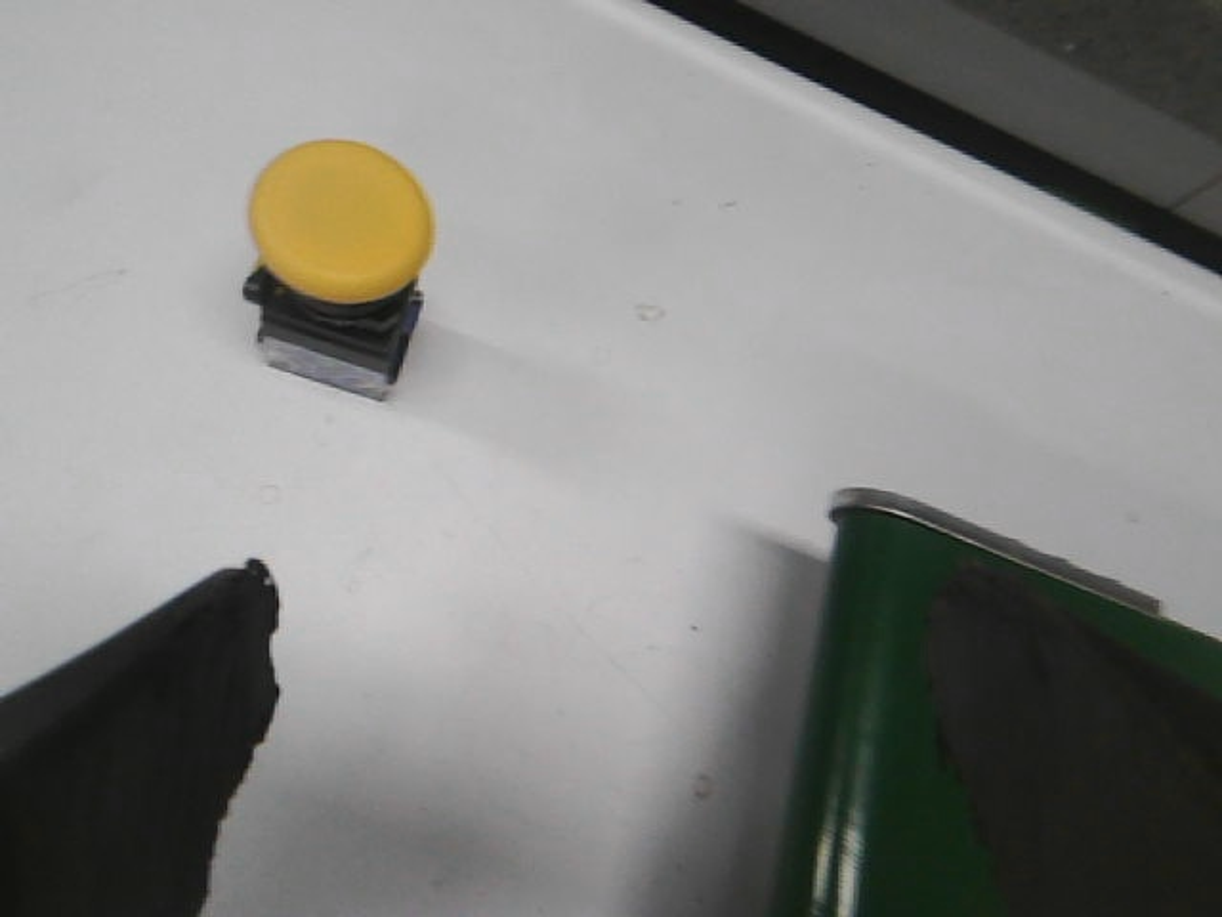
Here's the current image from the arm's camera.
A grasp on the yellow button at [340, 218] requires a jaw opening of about 4 cm.
